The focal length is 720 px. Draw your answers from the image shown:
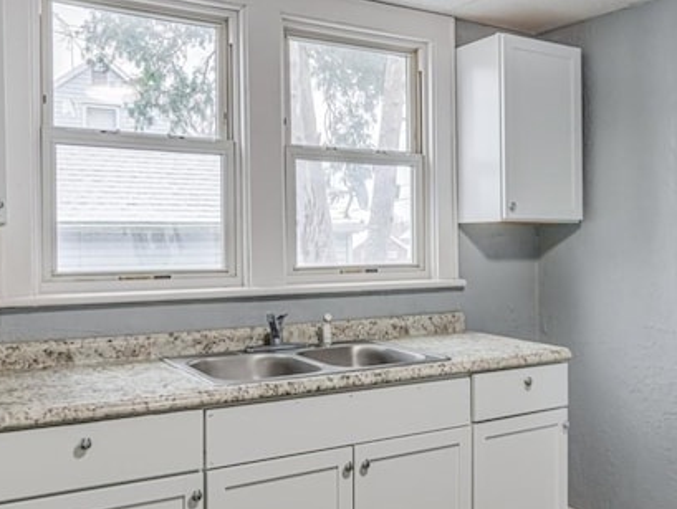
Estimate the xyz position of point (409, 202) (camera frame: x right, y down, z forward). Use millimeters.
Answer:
(317, -230, 3170)

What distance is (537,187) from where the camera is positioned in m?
3.01

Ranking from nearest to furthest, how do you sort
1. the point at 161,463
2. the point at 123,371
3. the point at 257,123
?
the point at 161,463 < the point at 123,371 < the point at 257,123

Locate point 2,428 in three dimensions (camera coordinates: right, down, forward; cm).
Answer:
(-79, 41, 173)

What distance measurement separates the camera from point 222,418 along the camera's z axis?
6.54ft

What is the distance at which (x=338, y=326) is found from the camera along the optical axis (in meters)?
2.87

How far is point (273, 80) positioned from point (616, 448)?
2.11m

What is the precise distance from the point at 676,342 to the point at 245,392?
1.79 metres

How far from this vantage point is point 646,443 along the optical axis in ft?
9.60

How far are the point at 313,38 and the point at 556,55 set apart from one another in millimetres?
1049

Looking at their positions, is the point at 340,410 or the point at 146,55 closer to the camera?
the point at 340,410

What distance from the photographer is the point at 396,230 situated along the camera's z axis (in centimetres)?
314

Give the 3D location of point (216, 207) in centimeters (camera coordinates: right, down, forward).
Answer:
(-46, -18, 273)

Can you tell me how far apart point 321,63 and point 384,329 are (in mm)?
1125

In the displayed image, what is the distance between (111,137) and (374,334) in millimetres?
1255

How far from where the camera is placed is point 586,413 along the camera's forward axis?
10.5 feet

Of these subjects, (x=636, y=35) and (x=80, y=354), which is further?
(x=636, y=35)

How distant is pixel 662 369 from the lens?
286cm

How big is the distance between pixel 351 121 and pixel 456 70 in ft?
1.79

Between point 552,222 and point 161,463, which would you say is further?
point 552,222

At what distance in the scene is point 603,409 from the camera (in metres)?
3.12

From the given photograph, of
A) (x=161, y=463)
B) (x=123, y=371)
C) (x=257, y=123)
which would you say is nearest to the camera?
(x=161, y=463)

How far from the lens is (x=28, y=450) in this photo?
1759 mm
